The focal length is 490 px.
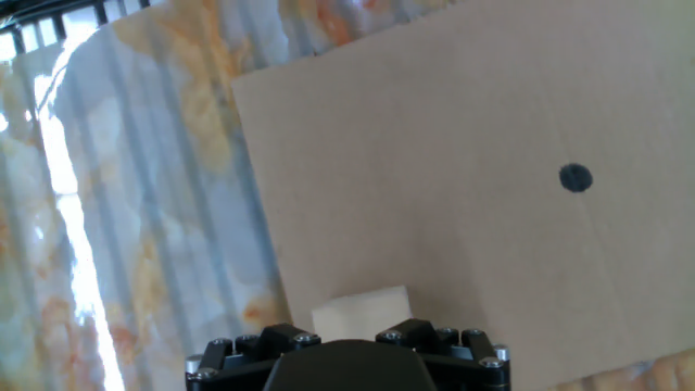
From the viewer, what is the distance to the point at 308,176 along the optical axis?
389mm

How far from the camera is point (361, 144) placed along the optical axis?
1.271 ft

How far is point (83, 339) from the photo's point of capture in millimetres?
402

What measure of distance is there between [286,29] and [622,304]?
0.34 m

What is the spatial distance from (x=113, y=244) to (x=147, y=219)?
0.114ft

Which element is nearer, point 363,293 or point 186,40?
point 363,293

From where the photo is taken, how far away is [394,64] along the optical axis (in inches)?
15.45

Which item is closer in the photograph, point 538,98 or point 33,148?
point 538,98

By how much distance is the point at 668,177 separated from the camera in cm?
36.5

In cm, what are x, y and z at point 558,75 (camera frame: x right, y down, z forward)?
(15.9, -9.8, 37.9)

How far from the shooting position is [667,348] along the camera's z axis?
1.172 feet

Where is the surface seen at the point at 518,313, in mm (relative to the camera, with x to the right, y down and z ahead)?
(124, 83, 366)

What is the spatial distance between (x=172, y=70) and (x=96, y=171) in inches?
4.18

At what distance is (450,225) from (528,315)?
8.7cm

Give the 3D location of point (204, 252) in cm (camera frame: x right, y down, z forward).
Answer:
(-11.9, 4.1, 39.9)

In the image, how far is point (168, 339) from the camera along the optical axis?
39.5 centimetres

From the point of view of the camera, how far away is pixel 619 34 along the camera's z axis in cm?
37.8

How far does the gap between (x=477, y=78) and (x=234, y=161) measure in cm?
20.6

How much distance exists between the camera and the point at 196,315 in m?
0.40

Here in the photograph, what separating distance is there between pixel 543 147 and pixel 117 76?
354 millimetres

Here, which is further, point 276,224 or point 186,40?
point 186,40
